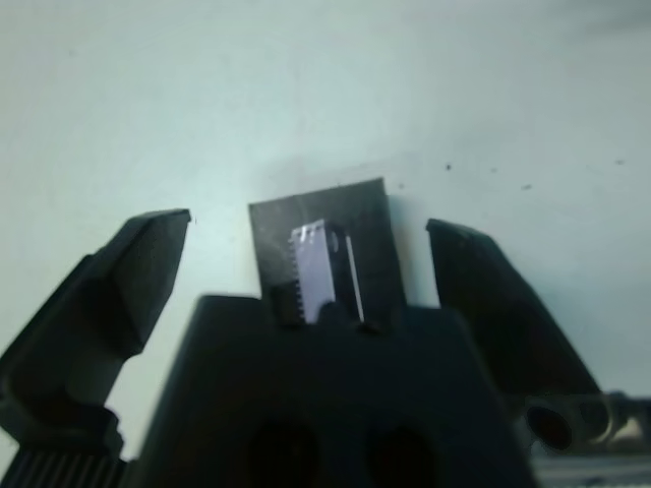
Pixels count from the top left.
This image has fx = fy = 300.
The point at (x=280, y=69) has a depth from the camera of 15.8 cm.
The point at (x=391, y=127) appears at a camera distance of 14.3 cm.
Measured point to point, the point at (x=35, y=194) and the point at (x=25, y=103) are 6.7 cm apart.
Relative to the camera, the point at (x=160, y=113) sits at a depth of 17.3 cm.
